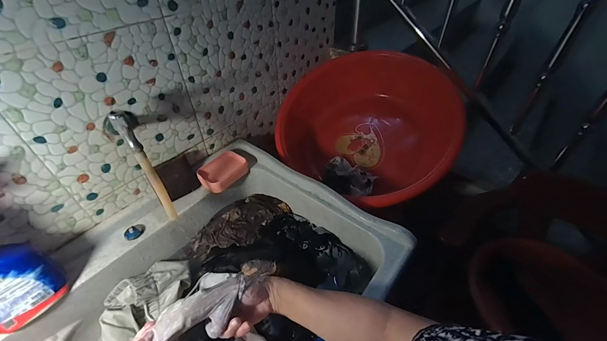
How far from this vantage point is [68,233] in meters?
0.57

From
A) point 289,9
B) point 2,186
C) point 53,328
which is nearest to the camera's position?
point 2,186

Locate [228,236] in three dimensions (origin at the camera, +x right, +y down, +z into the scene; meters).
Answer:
(-0.195, 0.170, 0.708)

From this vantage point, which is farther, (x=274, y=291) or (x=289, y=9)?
(x=289, y=9)

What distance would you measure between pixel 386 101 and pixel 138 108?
28.04 inches

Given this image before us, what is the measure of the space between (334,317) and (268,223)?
0.36 m

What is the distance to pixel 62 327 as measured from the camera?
0.54 metres

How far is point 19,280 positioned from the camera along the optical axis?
0.46 m

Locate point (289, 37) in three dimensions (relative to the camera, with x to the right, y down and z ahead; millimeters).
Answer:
(-43, -401, 823)

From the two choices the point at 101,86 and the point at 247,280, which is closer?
the point at 247,280

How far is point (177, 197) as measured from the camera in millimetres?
697

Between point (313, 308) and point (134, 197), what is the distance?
49.7cm

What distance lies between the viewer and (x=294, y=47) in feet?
2.83

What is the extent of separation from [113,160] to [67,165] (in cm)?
7.8

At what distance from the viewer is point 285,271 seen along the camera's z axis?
611 millimetres

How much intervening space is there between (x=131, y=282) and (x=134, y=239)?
91 millimetres

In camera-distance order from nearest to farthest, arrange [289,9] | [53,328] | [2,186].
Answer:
[2,186] → [53,328] → [289,9]

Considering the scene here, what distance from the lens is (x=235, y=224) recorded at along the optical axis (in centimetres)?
74.4

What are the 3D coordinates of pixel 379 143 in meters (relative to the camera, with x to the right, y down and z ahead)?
(0.258, -0.090, 0.924)

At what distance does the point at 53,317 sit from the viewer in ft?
1.72

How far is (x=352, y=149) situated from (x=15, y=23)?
0.81 metres

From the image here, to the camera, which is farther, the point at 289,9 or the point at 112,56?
the point at 289,9

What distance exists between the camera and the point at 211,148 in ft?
2.54
